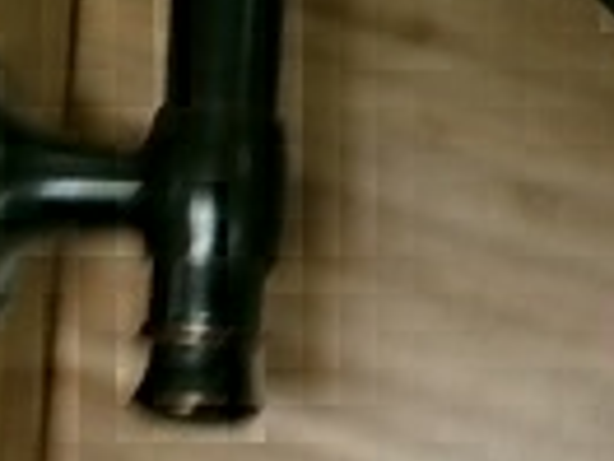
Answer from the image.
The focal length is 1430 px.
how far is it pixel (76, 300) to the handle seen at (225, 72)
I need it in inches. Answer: The distance is about 3.7 inches.
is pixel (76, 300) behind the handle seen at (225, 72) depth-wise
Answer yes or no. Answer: yes
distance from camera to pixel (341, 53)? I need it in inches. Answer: Somewhere near 13.5 inches.
